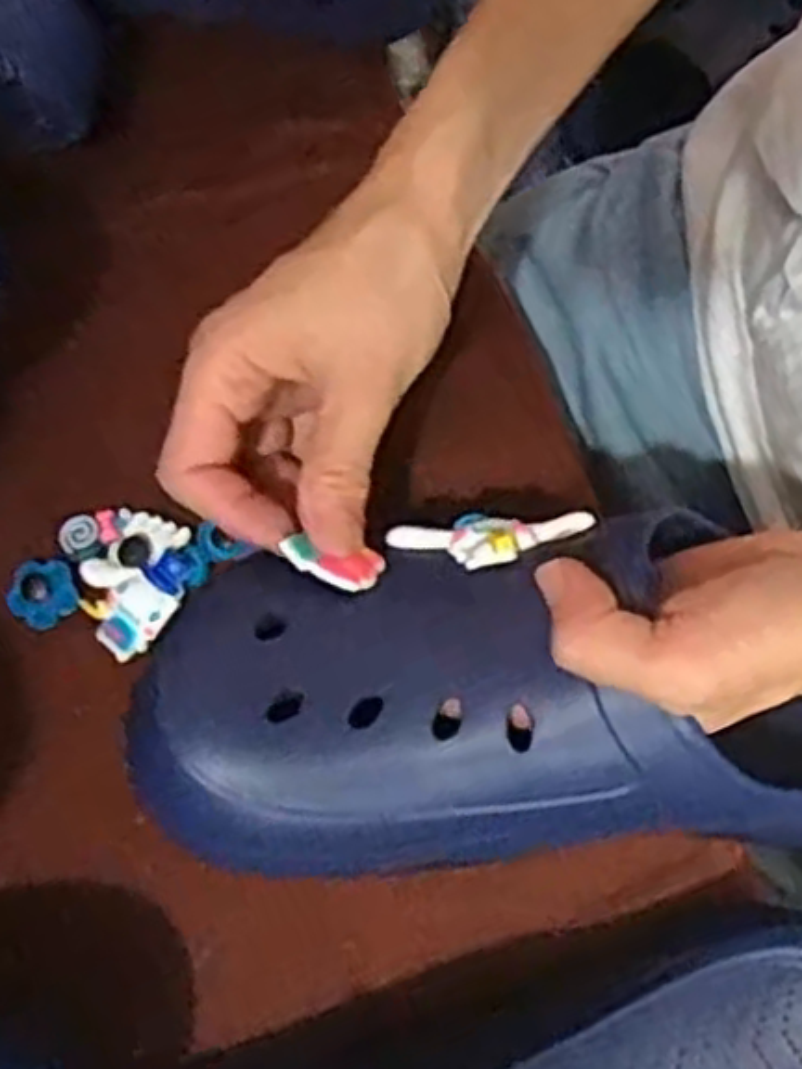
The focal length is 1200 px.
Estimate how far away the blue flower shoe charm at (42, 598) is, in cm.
43.3
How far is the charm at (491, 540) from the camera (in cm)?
37.7
